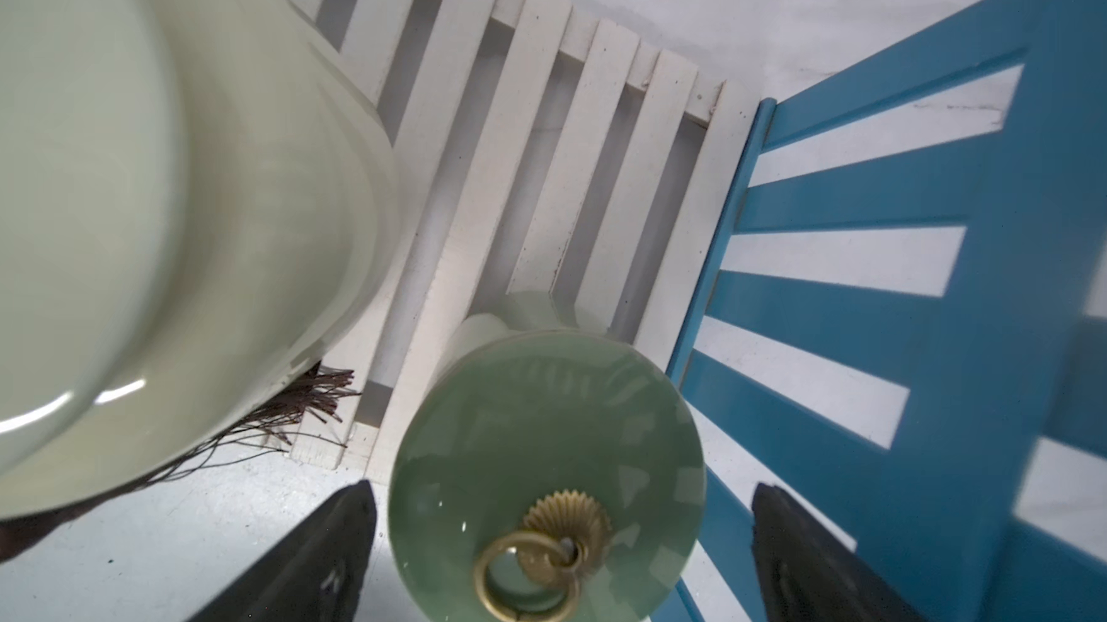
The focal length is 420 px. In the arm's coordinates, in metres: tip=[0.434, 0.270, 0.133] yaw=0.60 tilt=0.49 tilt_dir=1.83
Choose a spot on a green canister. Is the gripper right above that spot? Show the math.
Green canister: pixel (542, 415)
Spot straight below the gripper: (566, 511)
Error right in the picture ≈ -0.006 m
Error up in the picture ≈ 0.021 m
Picture right, in the arm's axes = (cos(yaw), sin(yaw)) = (cos(0.60), sin(0.60)) = (0.825, 0.565)
Picture up, in the arm's axes = (-sin(yaw), cos(yaw)) = (-0.565, 0.825)
Move = error right · picture right + error up · picture up = -0.006 · (0.825, 0.565) + 0.021 · (-0.565, 0.825) = (-0.017, 0.014) m
Goal = tip + move = (0.434, 0.270) + (-0.017, 0.014) = (0.417, 0.284) m
Length of the move = √((-0.017)² + 0.014²) = 0.022 m
Lined up (within 0.02 m)? 0.022 ≥ 0.02, so no
